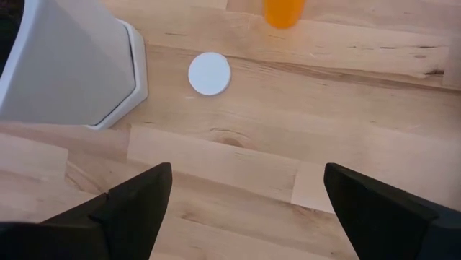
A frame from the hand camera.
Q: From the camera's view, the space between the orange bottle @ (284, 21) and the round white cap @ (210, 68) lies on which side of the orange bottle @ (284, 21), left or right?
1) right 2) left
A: 2
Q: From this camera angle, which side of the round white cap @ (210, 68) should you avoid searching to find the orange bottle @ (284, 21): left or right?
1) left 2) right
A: 1
